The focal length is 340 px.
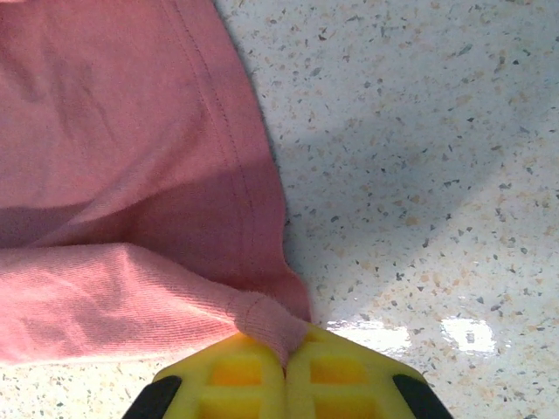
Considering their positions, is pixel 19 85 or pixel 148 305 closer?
pixel 148 305

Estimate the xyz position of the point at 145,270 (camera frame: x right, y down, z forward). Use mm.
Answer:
(-59, 25, 148)

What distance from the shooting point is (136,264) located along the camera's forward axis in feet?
0.49

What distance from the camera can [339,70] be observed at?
132 millimetres

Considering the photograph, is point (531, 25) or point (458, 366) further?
point (458, 366)

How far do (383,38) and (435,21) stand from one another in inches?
0.71

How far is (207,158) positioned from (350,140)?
0.06m

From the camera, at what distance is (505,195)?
0.12m

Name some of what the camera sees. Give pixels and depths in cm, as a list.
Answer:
- pink hem (263, 315): 8.6 cm

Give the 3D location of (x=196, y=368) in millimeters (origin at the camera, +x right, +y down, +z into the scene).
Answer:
(-17, 30, 66)

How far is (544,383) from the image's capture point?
128 mm

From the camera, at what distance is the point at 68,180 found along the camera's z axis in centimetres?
17.7

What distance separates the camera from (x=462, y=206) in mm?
127

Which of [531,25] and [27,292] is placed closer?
[531,25]

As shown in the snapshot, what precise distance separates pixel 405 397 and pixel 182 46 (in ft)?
0.49

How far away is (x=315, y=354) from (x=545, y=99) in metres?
0.12

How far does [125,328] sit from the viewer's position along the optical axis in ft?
0.54

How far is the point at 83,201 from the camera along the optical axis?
17.7 centimetres
